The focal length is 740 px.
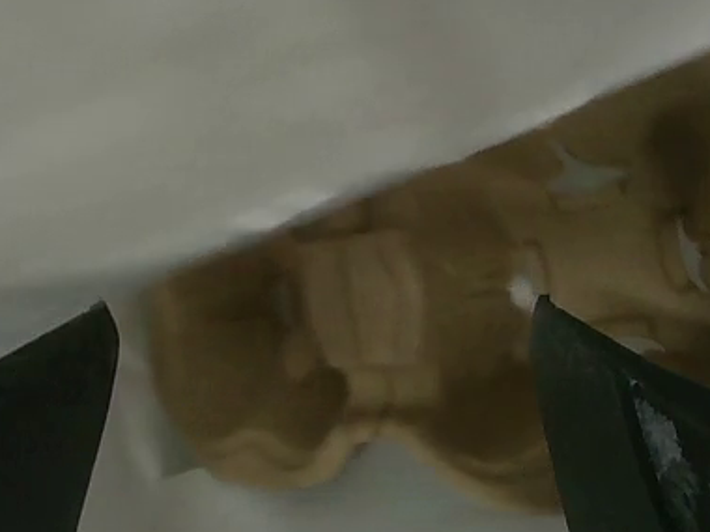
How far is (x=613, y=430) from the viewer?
4.14 inches

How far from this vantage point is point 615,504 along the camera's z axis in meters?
0.11

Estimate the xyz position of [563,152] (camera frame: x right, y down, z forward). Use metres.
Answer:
(0.071, -0.039, 0.249)

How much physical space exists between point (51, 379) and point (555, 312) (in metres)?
0.09

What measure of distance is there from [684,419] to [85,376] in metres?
0.10

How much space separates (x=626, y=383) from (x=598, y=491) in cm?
2.1

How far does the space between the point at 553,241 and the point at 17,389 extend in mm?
186

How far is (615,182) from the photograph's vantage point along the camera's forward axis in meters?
0.25

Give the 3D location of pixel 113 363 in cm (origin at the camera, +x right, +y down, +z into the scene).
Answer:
(-4.9, 1.9, 14.8)

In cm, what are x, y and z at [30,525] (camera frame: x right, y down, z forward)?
(-4.9, 3.9, 11.1)

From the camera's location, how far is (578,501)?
122mm

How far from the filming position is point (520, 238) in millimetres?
250

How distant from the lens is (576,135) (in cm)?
24.6

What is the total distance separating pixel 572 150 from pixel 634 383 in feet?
0.53

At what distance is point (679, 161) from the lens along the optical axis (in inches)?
9.43

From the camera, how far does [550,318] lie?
0.462ft

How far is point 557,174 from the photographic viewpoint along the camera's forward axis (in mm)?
250
